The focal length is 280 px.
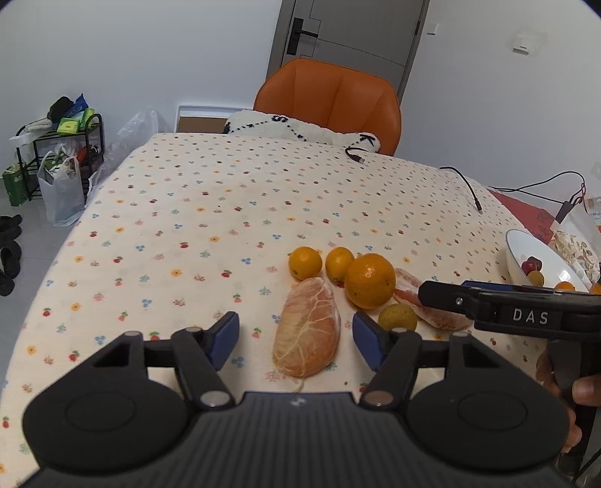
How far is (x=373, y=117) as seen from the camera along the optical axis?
81.3cm

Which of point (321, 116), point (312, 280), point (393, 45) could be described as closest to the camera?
point (312, 280)

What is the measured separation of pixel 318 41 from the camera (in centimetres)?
128.0

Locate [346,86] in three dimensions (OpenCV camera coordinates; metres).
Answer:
(0.167, -0.557, 0.820)

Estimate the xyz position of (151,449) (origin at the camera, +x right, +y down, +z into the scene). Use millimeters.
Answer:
(-29, 39, 39)

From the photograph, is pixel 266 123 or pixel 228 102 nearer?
pixel 266 123

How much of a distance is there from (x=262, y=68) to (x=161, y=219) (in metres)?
1.518

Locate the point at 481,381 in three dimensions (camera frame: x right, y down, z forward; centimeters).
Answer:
(5.0, 3.6, 5.8)

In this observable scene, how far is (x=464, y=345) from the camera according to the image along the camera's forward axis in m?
0.082

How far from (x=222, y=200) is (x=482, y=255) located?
328 millimetres

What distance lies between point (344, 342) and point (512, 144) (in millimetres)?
1206

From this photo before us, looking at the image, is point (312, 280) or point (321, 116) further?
point (321, 116)

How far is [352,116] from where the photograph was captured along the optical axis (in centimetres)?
84.5

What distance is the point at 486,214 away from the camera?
435mm

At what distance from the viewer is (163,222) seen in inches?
9.23

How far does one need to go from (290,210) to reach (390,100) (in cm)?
72.8

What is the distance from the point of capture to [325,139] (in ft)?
2.646

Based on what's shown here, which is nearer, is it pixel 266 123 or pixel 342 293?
pixel 342 293

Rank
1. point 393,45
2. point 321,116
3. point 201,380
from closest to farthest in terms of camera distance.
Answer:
point 201,380 < point 321,116 < point 393,45

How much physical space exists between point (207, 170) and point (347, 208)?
179 millimetres

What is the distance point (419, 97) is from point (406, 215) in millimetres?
1525

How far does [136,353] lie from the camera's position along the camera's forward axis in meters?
0.076

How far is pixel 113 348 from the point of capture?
0.078m
